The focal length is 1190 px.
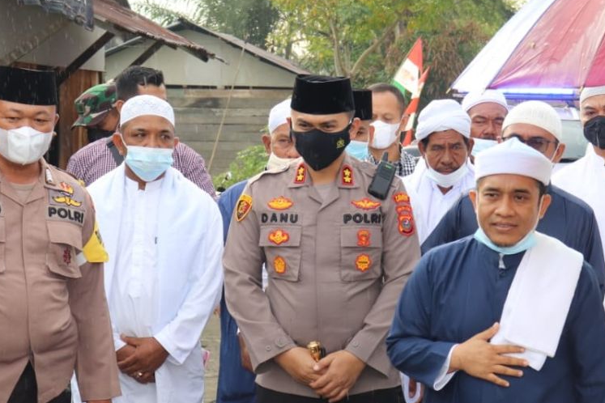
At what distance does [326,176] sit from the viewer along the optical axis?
17.2ft

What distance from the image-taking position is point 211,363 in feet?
37.5

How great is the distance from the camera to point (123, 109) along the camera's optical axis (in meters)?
5.95

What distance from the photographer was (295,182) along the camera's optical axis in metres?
5.24

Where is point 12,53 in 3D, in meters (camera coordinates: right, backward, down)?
(-2.46, -10.29, -1.25)

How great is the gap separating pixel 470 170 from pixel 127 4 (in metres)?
9.70

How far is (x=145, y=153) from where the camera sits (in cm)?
569

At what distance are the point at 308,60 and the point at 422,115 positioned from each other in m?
25.2

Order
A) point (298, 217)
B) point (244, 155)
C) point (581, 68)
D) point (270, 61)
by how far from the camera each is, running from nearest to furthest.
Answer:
point (581, 68), point (298, 217), point (244, 155), point (270, 61)

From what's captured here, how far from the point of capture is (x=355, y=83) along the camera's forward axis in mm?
27676

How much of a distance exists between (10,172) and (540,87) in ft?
7.18

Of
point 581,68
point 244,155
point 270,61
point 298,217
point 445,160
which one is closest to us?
point 581,68

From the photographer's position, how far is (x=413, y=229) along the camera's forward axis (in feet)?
17.2

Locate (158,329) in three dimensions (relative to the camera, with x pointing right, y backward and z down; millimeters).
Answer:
(-673, -5577, 600)

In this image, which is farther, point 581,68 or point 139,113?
point 139,113

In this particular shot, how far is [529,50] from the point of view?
13.7ft

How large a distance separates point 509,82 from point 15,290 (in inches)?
83.2

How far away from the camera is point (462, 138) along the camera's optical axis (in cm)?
670

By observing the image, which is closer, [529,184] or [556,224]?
[529,184]

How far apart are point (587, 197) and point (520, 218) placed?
2.53 meters

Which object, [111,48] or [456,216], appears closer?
[456,216]

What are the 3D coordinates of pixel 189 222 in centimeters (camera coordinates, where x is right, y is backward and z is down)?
(-54, -571, 10)

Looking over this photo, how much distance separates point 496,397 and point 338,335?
991 mm
